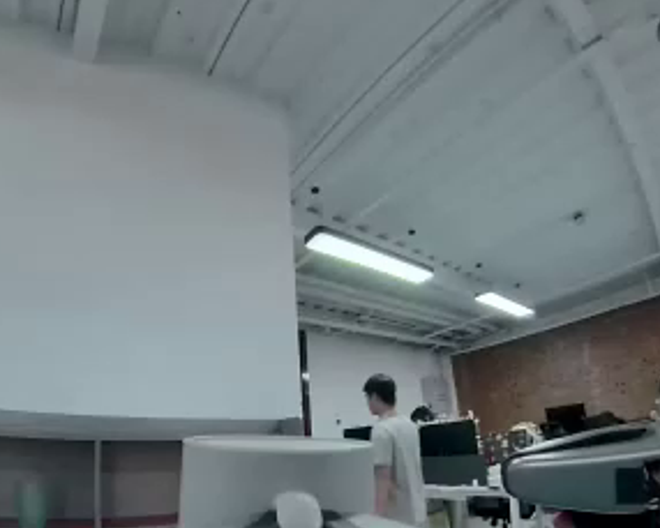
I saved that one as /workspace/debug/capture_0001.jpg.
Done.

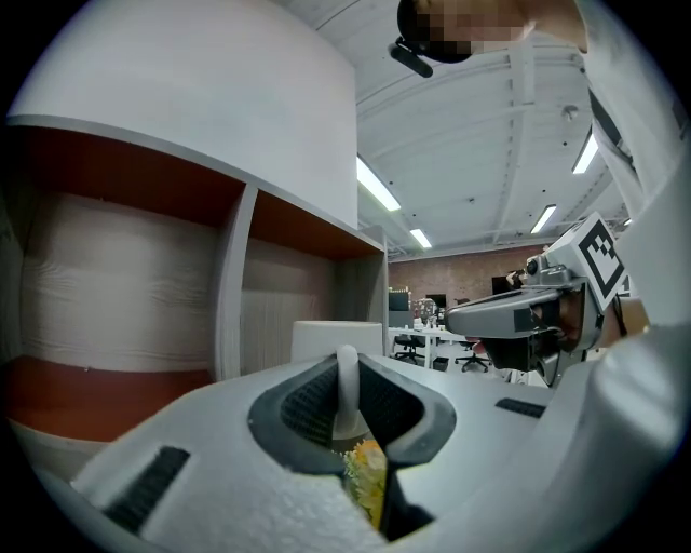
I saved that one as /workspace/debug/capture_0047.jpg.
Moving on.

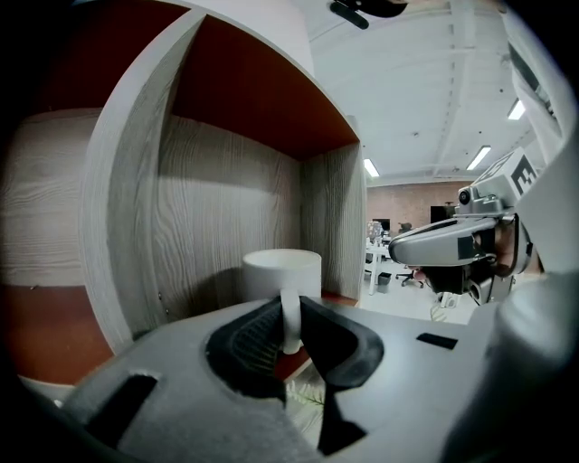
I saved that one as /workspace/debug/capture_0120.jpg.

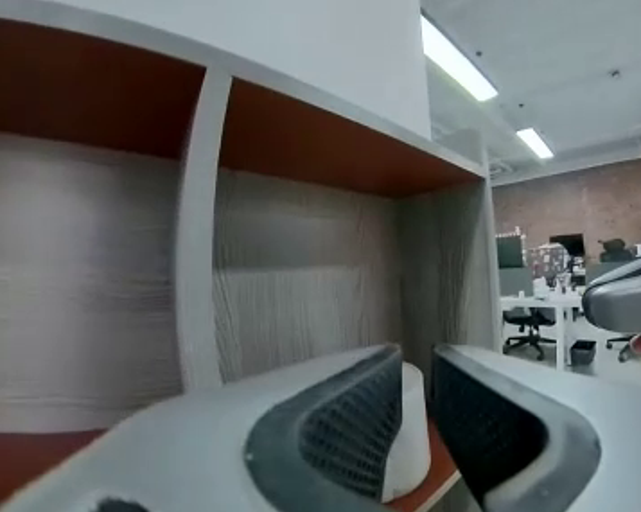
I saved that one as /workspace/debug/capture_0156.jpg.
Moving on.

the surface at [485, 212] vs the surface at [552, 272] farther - the surface at [552, 272]
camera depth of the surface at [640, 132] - 1.85 m
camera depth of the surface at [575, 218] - 3.12 m
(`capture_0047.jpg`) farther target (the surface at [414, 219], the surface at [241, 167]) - the surface at [414, 219]
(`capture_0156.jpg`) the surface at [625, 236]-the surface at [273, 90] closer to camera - the surface at [273, 90]
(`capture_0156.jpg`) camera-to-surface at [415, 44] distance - 0.38 m
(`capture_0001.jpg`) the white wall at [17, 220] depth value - 0.78 m
